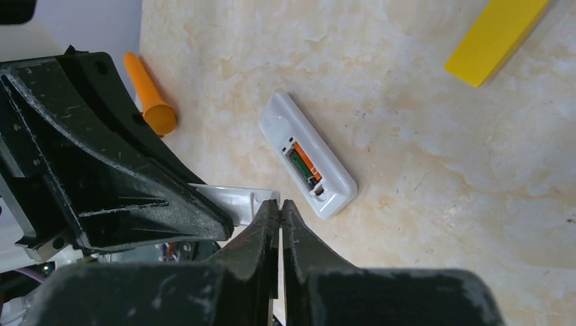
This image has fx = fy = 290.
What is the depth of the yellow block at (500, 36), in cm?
16.3
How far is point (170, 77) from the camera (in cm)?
49.9
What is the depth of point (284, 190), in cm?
32.4
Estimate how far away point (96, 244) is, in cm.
16.0
